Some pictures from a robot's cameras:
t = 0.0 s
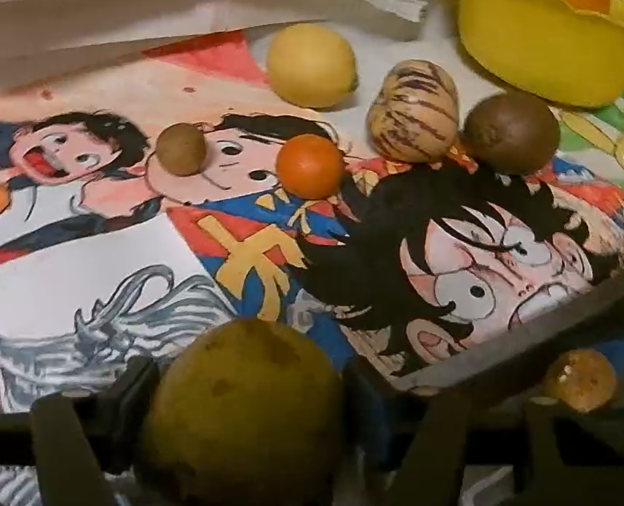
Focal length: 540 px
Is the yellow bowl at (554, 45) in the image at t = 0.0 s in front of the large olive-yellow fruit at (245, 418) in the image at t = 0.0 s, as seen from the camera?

Nope.

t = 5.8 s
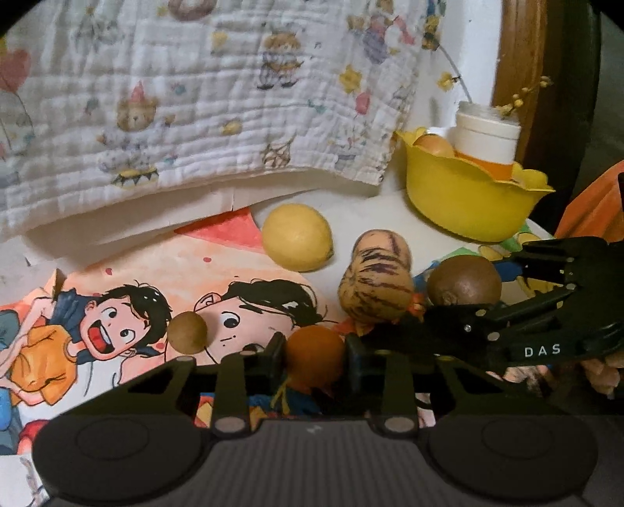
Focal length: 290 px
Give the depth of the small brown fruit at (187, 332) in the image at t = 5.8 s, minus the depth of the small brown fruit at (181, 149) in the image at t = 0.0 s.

-9.8 centimeters.

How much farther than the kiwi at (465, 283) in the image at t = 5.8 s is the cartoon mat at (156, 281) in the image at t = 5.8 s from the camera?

Approximately 3.4 centimeters.

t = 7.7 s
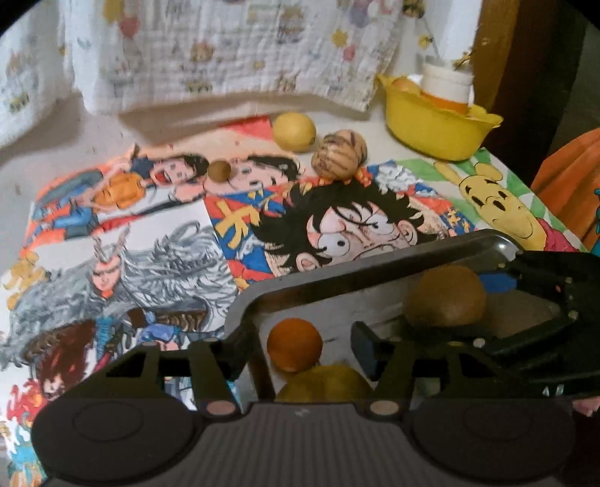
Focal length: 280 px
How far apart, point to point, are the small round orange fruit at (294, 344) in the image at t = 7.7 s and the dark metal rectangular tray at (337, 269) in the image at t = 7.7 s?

Approximately 7.8 centimeters.

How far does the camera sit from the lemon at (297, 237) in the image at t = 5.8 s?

Approximately 22.3 centimeters.

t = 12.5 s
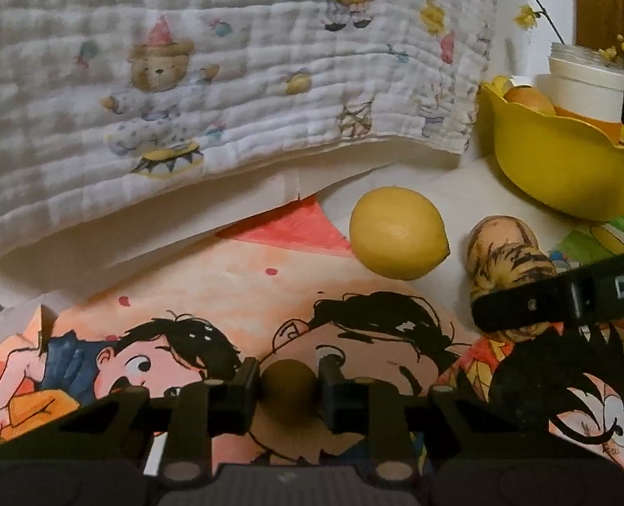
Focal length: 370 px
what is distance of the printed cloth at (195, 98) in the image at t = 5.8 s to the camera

Approximately 17.0 centimeters.

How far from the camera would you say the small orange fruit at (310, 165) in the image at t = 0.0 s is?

Approximately 25.7 centimeters.

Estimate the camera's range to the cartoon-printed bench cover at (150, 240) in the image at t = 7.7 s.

Approximately 22.8 centimeters.

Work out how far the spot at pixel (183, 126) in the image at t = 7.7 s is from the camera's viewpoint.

Approximately 32.6 centimeters.

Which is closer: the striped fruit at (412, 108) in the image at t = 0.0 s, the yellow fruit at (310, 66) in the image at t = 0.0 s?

The striped fruit.

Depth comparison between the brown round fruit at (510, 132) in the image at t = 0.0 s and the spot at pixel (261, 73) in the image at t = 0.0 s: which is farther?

The spot at pixel (261, 73) in the image at t = 0.0 s.

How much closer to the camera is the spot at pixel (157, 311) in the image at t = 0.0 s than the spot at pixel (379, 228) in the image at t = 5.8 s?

12.2 centimeters.

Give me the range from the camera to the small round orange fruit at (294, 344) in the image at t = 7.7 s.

Approximately 15.2 centimeters.

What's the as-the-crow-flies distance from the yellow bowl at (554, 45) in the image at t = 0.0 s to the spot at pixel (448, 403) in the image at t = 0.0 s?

Approximately 36.5 centimeters.

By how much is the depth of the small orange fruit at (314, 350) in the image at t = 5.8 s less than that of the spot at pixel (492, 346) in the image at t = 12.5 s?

3.8 centimeters.

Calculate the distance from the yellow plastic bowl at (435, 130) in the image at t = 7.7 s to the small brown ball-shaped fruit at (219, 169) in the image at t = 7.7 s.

Approximately 30.2 centimeters.

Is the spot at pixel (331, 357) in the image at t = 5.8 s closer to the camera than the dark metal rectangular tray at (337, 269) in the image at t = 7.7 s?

Yep.

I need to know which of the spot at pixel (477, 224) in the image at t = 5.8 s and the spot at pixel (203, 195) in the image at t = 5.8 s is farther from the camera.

The spot at pixel (477, 224) in the image at t = 5.8 s.

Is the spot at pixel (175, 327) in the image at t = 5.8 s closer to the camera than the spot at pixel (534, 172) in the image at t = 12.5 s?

Yep.

